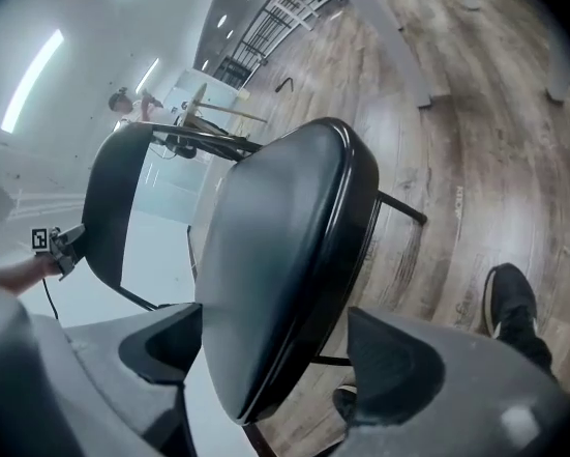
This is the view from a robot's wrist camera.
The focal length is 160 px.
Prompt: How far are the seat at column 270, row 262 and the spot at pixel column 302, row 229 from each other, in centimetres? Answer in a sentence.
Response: Between the seat at column 270, row 262 and the spot at pixel column 302, row 229, the distance is 4.0 centimeters.

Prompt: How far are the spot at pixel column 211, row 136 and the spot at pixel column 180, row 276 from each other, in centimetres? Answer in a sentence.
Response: Between the spot at pixel column 211, row 136 and the spot at pixel column 180, row 276, the distance is 228.9 centimeters.

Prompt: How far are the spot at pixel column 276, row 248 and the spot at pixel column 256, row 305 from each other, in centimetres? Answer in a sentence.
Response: Between the spot at pixel column 276, row 248 and the spot at pixel column 256, row 305, the distance is 5.3 centimeters.

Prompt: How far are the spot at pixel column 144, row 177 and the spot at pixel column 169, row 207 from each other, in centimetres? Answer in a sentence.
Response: Between the spot at pixel column 144, row 177 and the spot at pixel column 169, row 207, the distance is 123.5 centimeters.

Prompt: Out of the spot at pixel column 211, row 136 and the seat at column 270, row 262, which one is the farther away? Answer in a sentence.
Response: Checking the spot at pixel column 211, row 136 against the seat at column 270, row 262, the farther from the camera turns out to be the spot at pixel column 211, row 136.

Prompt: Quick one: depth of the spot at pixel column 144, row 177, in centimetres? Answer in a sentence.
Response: From where the picture was taken, the spot at pixel column 144, row 177 is about 353.7 centimeters away.

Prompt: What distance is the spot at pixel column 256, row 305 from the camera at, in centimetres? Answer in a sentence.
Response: The z-distance from the camera to the spot at pixel column 256, row 305 is 12.3 centimeters.

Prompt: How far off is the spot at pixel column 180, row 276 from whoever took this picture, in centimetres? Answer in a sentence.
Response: In this image, the depth of the spot at pixel column 180, row 276 is roughly 189.9 centimeters.

